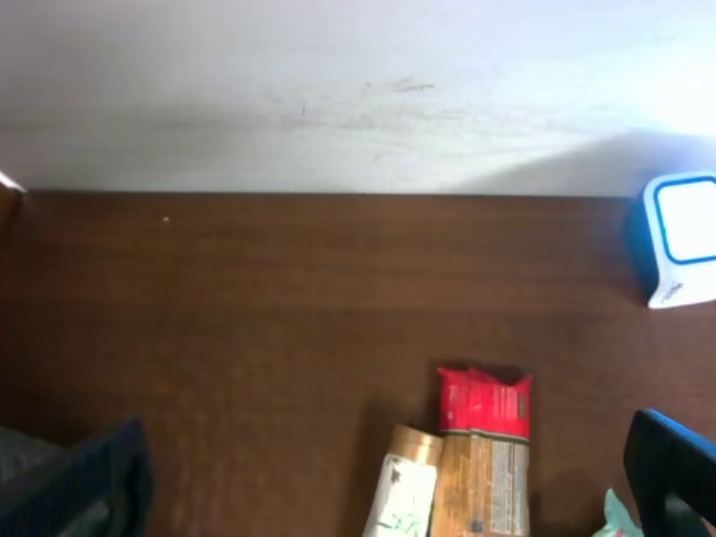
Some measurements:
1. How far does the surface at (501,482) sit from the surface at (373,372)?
16.5 centimetres.
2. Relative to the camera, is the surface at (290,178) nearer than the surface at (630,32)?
No.
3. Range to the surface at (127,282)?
59.0 centimetres.
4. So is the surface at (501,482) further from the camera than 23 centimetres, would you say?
Yes.
